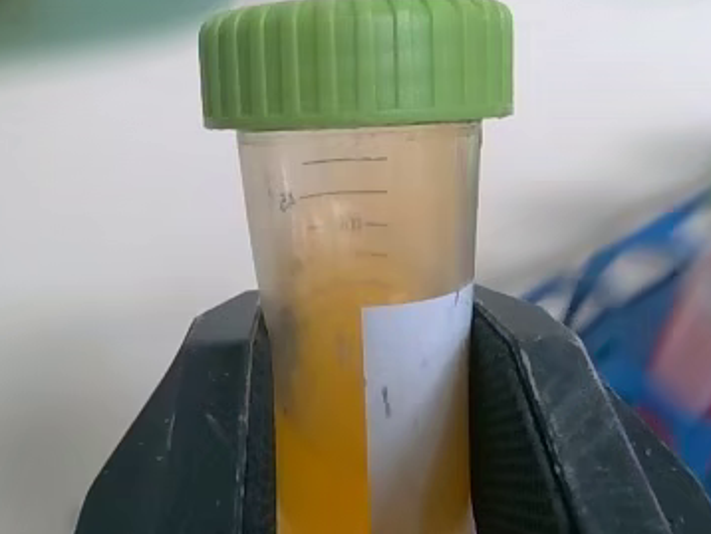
- How far do you reckon the yellow-orange test tube seen at <358, 267> is from pixel <215, 360>, in millimeters?
- 17 millimetres
- Say how far pixel <235, 473> is from pixel <465, 139>. [millimeters]
- 40 millimetres
- How far are pixel <290, 503> and pixel <354, 88> from each other, in millimeters?
- 47 millimetres
